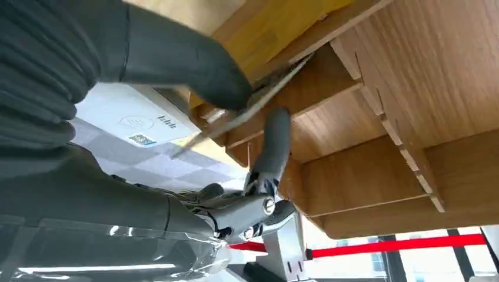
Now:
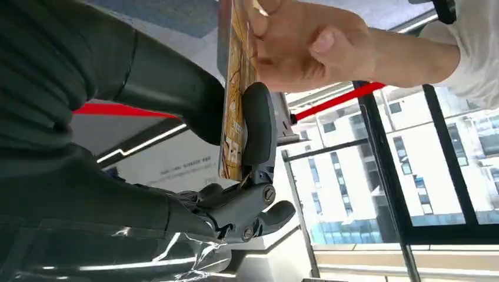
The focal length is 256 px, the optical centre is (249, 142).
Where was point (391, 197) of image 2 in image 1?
out of view
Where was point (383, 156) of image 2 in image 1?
out of view
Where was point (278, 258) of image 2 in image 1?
out of view
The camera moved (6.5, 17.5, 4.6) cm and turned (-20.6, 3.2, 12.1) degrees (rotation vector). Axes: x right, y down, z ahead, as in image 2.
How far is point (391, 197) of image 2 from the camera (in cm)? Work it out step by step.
Match in image 1: out of view, so can't triangulate
Depth by eye ≈ 306.7 cm
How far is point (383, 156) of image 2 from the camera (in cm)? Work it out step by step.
Match in image 1: out of view, so can't triangulate
Depth by eye ≈ 315.9 cm
